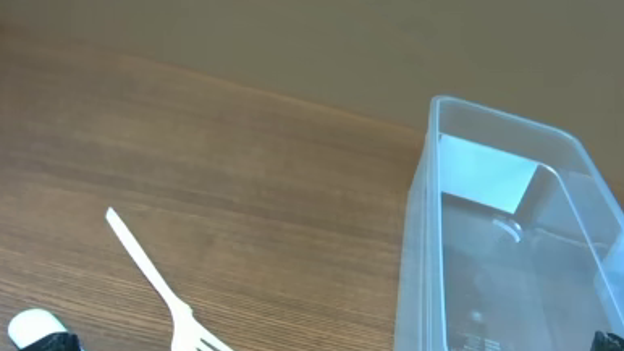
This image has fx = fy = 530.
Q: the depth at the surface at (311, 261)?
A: around 38.3 cm
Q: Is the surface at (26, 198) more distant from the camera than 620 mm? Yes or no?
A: no
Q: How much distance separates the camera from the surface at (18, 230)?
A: around 34.6 cm
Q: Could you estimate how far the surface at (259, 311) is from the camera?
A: around 33.1 cm
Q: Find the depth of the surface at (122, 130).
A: around 47.9 cm
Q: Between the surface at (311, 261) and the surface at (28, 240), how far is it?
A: around 18.6 cm
